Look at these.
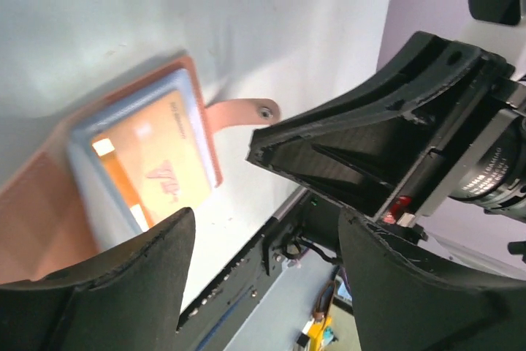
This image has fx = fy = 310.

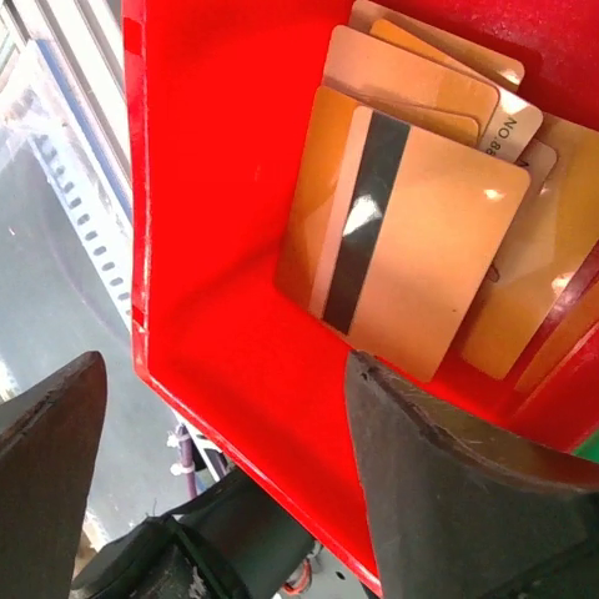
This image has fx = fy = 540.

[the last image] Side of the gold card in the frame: right.
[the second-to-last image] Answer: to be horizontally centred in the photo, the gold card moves right.
